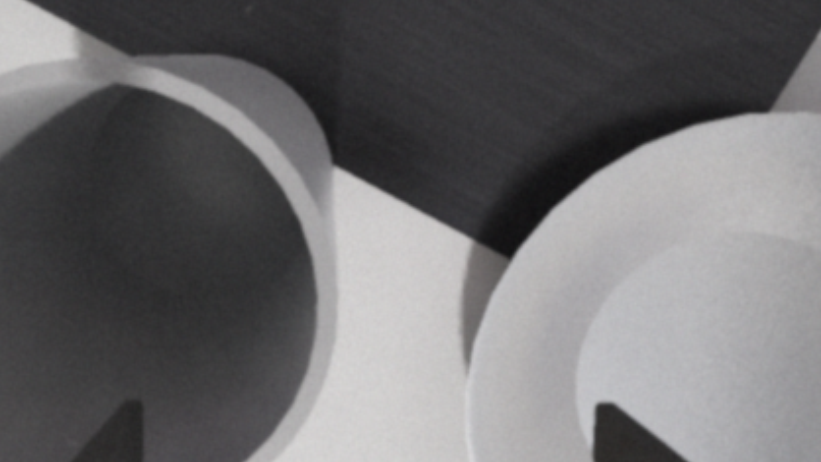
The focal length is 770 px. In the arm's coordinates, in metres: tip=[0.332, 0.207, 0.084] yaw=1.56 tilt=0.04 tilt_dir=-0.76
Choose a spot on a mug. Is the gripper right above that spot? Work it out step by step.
Mug: pixel (105, 276)
Going straight down, the gripper lands at: (350, 258)
Offset right in the image ≈ -0.065 m
Offset up in the image ≈ 0.000 m
Image right, in the arm's axes = (cos(yaw), sin(yaw)) = (cos(1.56), sin(1.56)) = (0.011, 1.000)
Image up, in the arm's axes = (-sin(yaw), cos(yaw)) = (-1.000, 0.011)
Move = offset right × image right + offset up × image up = -0.065 × (0.011, 1.000) + 0.000 × (-1.000, 0.011) = (-0.001, -0.065) m
Goal = tip + move = (0.332, 0.207) + (-0.001, -0.065) = (0.331, 0.142) m
Length of the move = √((-0.001)² + (-0.065)²) = 0.065 m
Lined up (within 0.02 m)? 0.065 ≥ 0.02, so no
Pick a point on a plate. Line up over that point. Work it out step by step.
Plate: pixel (731, 356)
Going straight down, the gripper lands at: (350, 258)
Offset right in the image ≈ 0.108 m
Offset up in the image ≈ -0.026 m
Image right, in the arm's axes = (cos(yaw), sin(yaw)) = (cos(1.56), sin(1.56)) = (0.011, 1.000)
Image up, in the arm's axes = (-sin(yaw), cos(yaw)) = (-1.000, 0.011)
Move = offset right × image right + offset up × image up = 0.108 × (0.011, 1.000) + (-0.026) × (-1.000, 0.011) = (0.027, 0.108) m
Goal = tip + move = (0.332, 0.207) + (0.027, 0.108) = (0.359, 0.315) m
Length of the move = √(0.027² + 0.108²) = 0.111 m
Lined up before the move (within 0.02 m)? 0.111 ≥ 0.02, so no
